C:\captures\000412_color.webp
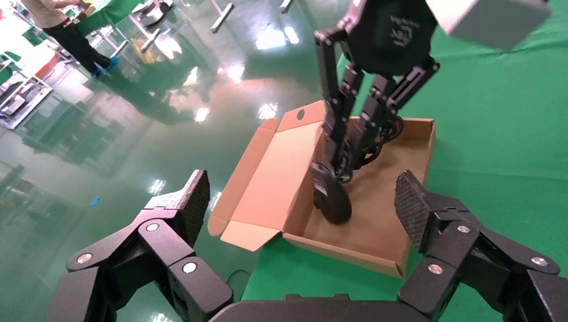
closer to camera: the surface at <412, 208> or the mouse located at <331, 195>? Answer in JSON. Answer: {"value": "surface at <412, 208>"}
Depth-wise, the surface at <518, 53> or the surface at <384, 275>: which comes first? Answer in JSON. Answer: {"value": "surface at <384, 275>"}
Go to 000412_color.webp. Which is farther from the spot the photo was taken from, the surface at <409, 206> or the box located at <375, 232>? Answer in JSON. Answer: {"value": "box located at <375, 232>"}
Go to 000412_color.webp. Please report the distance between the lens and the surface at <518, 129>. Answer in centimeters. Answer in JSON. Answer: {"value_cm": 42.8}
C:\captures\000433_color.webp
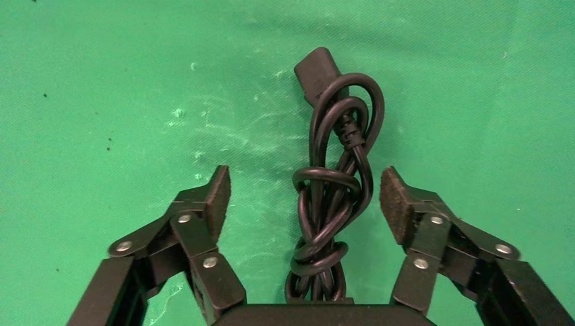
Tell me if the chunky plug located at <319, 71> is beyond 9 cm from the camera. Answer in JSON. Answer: {"value": true}
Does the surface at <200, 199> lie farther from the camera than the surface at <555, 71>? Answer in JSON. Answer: {"value": false}
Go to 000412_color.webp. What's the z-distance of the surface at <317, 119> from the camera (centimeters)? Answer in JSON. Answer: {"value_cm": 61.1}
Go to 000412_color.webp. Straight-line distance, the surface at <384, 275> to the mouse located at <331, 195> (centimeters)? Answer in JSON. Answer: {"value_cm": 13.0}
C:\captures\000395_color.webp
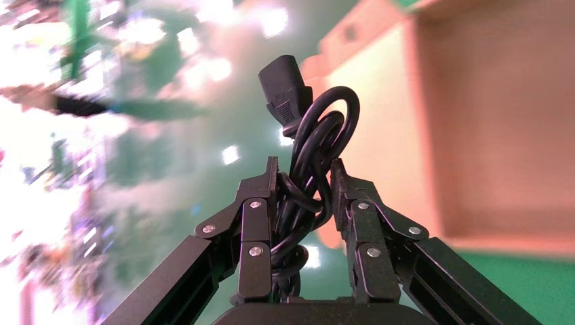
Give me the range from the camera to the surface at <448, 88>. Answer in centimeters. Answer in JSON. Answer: {"value_cm": 31.9}
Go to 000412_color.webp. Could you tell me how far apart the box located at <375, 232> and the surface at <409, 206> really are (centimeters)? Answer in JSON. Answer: {"value_cm": 32.3}
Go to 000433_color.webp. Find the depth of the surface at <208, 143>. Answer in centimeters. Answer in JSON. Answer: {"value_cm": 19.4}
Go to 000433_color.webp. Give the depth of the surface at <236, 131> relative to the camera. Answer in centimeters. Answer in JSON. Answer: {"value_cm": 19.3}
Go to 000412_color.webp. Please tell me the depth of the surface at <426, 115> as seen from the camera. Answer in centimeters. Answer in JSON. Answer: {"value_cm": 51.3}
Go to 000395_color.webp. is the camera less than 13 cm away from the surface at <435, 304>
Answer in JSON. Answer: {"value": true}
